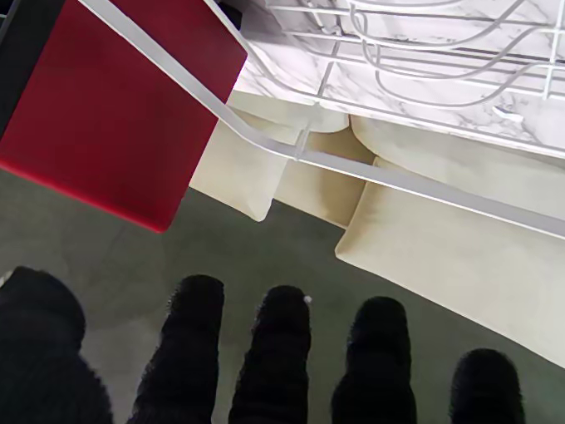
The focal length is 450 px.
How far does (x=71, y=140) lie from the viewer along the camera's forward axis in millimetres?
287

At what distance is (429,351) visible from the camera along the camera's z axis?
557 mm

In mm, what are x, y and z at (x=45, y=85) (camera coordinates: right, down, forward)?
(-140, -74, 264)

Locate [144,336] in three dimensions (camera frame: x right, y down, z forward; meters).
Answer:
(-0.212, 0.191, 0.673)

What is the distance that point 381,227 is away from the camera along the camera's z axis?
0.602m

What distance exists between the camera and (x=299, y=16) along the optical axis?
0.349m

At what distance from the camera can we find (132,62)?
1.013 feet

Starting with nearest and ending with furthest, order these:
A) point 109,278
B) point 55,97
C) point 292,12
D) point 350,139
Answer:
point 55,97
point 292,12
point 350,139
point 109,278

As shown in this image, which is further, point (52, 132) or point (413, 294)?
point (413, 294)

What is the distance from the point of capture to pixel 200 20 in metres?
0.346

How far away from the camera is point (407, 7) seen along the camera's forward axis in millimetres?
296

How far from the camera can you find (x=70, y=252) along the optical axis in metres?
0.770

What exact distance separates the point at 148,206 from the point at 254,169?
335 millimetres

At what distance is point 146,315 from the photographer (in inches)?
26.91

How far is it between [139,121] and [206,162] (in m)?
0.390

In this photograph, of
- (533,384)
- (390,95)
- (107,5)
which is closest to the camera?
(107,5)

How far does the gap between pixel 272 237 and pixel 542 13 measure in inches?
17.97

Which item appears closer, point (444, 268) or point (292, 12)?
point (292, 12)

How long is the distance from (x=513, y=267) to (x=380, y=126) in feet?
0.756

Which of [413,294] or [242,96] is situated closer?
[413,294]

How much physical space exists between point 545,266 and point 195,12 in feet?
1.472

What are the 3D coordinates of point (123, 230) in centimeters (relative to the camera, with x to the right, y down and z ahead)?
(-26.9, 3.2, 74.7)

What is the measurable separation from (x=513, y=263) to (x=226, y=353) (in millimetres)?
383
